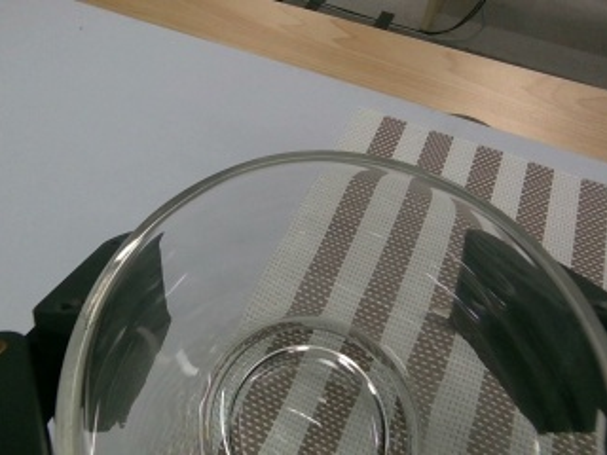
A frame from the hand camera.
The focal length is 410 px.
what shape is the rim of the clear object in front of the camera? round
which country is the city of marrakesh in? marrakesh is in morocco.
How far off is the brown-and-white striped placemat at (558, 207) from whoever took this picture? 0.179 metres.
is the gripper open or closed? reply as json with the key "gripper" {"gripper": "open"}
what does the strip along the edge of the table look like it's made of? light wood
